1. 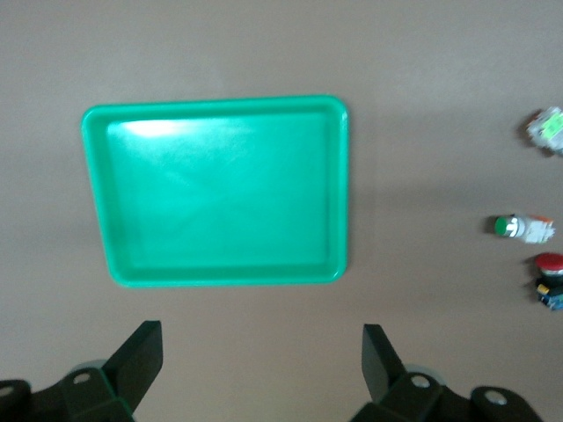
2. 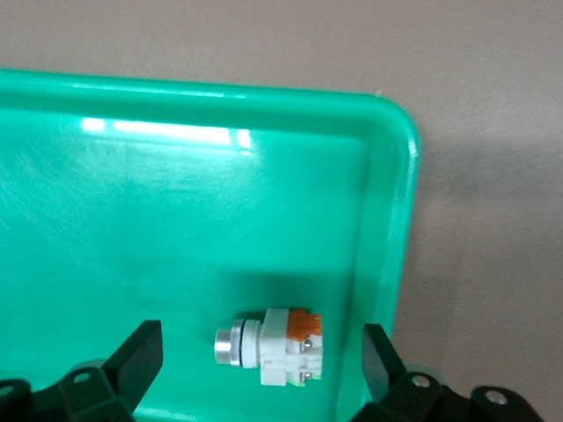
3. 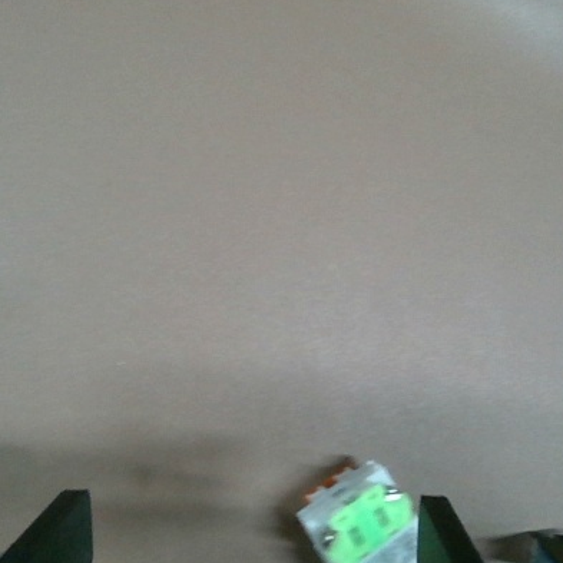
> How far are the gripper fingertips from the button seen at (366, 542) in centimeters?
5.4
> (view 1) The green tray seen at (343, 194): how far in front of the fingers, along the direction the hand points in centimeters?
28.9
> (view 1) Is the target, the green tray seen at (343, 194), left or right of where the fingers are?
right
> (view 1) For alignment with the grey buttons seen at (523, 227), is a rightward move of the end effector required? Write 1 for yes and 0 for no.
1
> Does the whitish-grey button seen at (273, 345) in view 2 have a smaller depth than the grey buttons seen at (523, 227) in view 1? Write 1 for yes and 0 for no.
1
